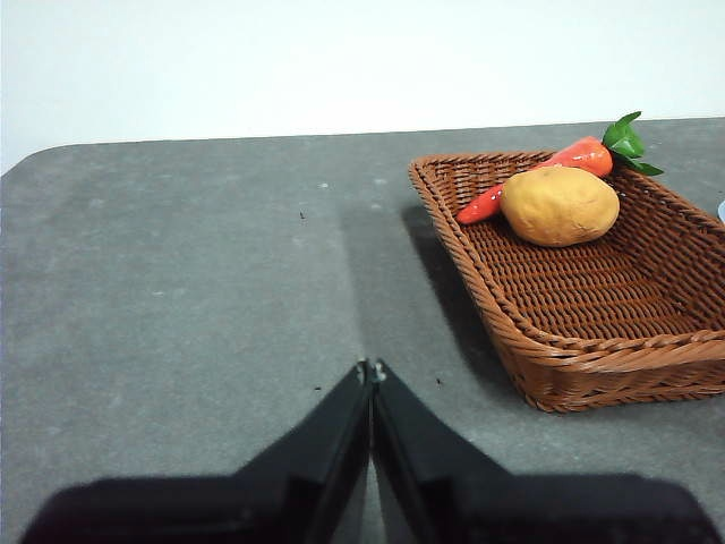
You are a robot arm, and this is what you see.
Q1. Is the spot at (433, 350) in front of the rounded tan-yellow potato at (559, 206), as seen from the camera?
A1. yes

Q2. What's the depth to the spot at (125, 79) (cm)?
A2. 65.6 centimeters

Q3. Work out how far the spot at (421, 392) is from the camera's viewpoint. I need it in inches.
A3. 11.7 inches

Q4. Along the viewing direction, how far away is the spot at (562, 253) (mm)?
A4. 424 millimeters

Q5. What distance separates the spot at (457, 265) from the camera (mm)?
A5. 321 millimeters

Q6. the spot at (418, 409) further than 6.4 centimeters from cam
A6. yes

